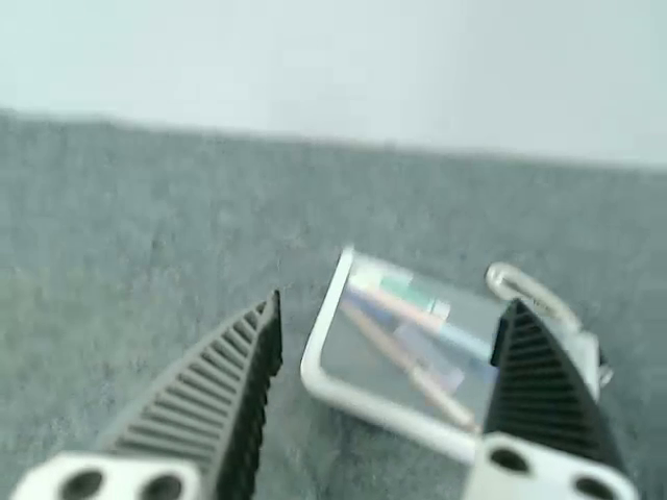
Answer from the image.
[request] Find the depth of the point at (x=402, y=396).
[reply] 32.4 cm
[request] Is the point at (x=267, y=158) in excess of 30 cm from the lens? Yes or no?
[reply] yes
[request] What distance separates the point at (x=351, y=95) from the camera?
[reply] 49.7 cm
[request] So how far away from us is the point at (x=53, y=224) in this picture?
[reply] 38.5 cm
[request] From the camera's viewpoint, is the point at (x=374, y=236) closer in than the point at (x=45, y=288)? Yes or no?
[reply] no
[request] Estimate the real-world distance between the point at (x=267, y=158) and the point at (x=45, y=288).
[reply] 22.8 cm
